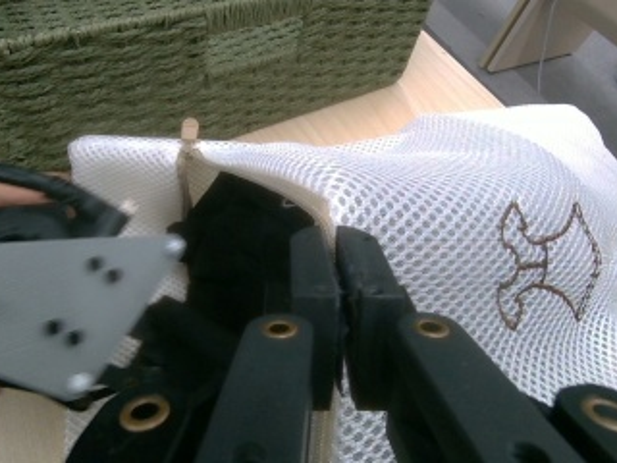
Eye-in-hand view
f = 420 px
Which is nearer to the camera, would you say: the point at 31,411 or the point at 506,20?
=> The point at 31,411
Verify: the point at 209,45 has smaller depth from the camera than the point at 616,85. Answer yes or no.
=> Yes
What's the camera's distance to the point at 319,53?
=> 34 centimeters
Estimate the camera's range to the point at 536,20.
=> 121 centimeters
At what distance from the camera does the point at 141,24 appear?
=> 25 centimeters
